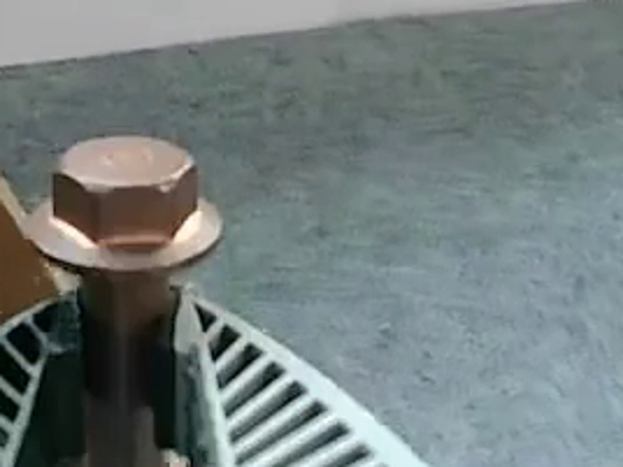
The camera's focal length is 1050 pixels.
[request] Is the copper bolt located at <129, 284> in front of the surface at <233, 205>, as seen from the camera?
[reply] Yes.
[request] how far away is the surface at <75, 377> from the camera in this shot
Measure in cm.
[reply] About 11.7 centimeters.
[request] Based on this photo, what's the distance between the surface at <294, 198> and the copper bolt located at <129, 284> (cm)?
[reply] About 36.7 centimeters.
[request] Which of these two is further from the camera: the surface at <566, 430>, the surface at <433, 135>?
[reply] The surface at <433, 135>.
